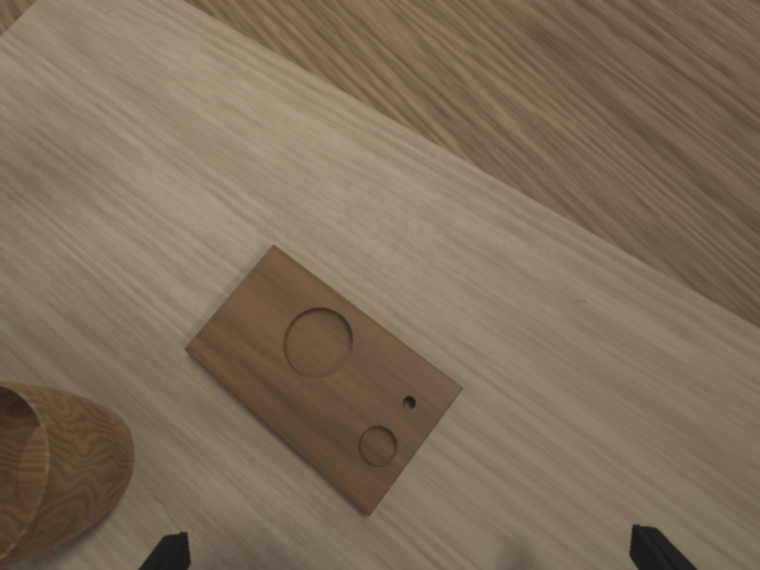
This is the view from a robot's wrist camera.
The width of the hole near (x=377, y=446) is 15 millimeters.
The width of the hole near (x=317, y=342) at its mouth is 29 millimeters.
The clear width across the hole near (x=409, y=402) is 5 millimeters.
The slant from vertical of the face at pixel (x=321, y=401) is 90°.
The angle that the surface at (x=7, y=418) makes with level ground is 81°.
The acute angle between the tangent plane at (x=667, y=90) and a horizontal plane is 0°.
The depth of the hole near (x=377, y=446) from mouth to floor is 5 millimeters.
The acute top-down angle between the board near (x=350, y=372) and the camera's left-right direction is 38°.
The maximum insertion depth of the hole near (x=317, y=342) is 5 millimeters.
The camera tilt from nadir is 18°.
